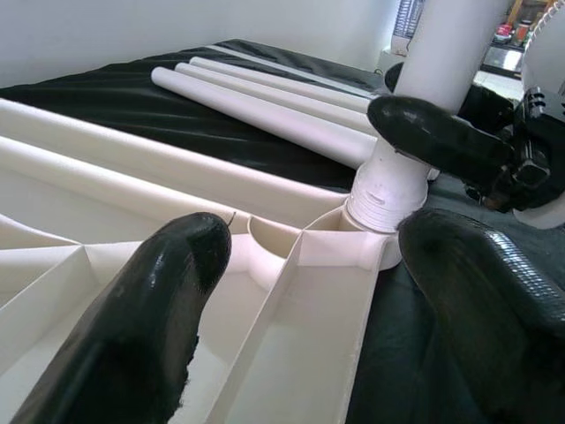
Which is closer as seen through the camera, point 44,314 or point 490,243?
point 490,243

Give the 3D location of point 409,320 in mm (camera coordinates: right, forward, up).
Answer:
(75, 215, -66)

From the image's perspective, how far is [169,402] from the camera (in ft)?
0.212

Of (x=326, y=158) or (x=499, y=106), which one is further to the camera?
(x=326, y=158)

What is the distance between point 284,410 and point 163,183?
0.207 meters

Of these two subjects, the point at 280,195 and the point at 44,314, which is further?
the point at 280,195

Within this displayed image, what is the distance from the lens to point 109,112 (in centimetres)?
42.2

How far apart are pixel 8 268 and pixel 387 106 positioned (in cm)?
22.3

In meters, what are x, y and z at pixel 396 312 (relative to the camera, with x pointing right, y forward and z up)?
(0.068, 0.219, -0.062)

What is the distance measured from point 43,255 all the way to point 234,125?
270 millimetres

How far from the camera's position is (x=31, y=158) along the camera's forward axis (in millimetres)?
291

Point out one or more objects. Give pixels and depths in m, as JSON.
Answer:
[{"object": "corner socket", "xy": [381, 199], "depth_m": 0.228}]

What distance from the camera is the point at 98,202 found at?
0.265 m

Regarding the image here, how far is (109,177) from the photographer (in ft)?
0.876

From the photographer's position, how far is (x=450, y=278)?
0.076 meters

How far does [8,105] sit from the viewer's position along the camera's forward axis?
32.8 cm

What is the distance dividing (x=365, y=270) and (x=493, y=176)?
0.087 m

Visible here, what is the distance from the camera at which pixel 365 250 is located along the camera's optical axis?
0.220 meters
